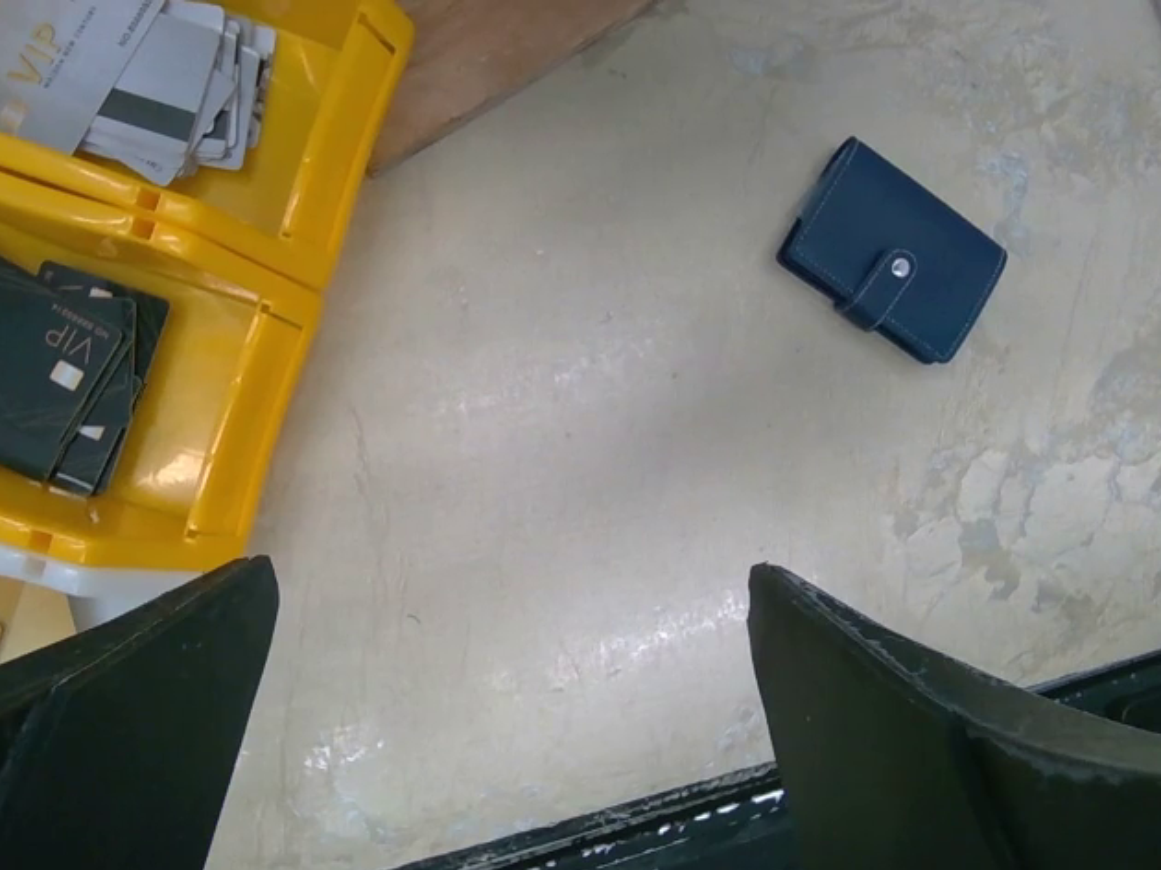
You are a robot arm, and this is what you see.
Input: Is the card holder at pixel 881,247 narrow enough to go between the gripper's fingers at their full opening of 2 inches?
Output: nope
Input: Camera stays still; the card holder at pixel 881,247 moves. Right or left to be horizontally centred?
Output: left
